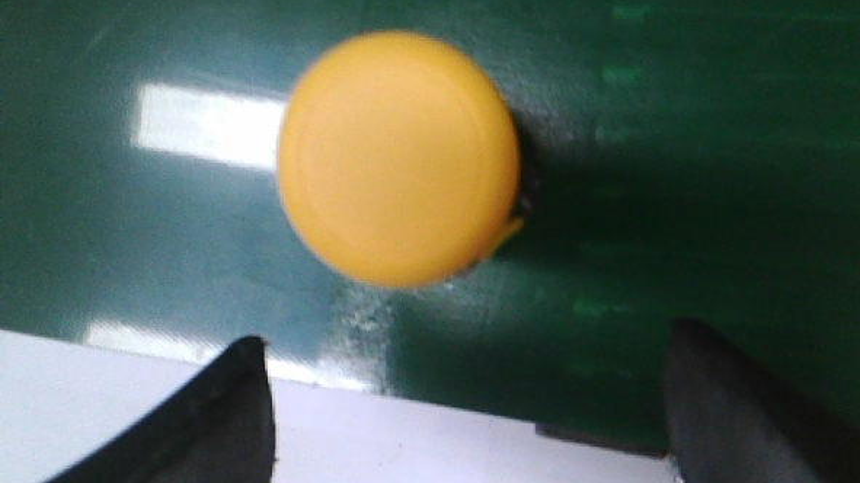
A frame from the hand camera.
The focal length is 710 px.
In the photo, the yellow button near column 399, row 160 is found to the left of the gripper.
